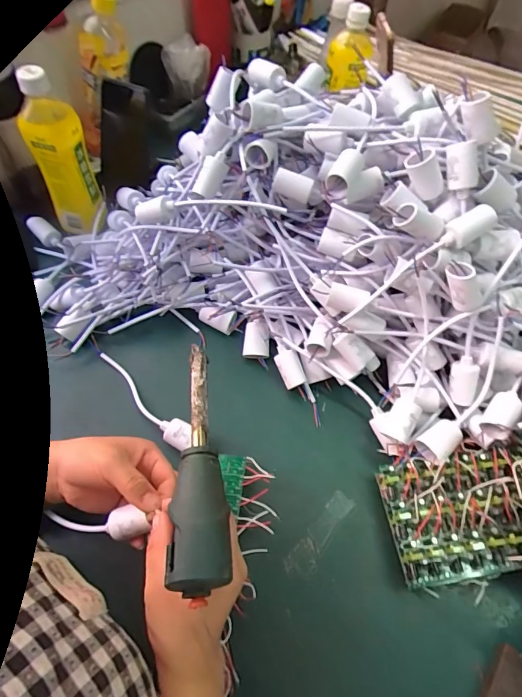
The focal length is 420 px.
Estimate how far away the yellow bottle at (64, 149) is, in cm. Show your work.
Edges: (20, 65), (92, 231)
Real span ≈ 23.6 cm
Apparent span = √((92 − 20)² + (231 − 65)²) = 181 px
Distance from the camera = focal length × real span ÷ apparent span = 420 × 23.6 ÷ 181 = 54.8 cm
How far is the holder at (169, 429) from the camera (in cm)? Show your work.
Edges: (98, 355), (191, 434)
Real span ≈ 14.1 cm
Apparent span = √((191 − 98)² + (434 − 355)²) = 122 px
Distance from the camera = focal length × real span ÷ apparent span = 420 × 14.1 ÷ 122 = 48.5 cm
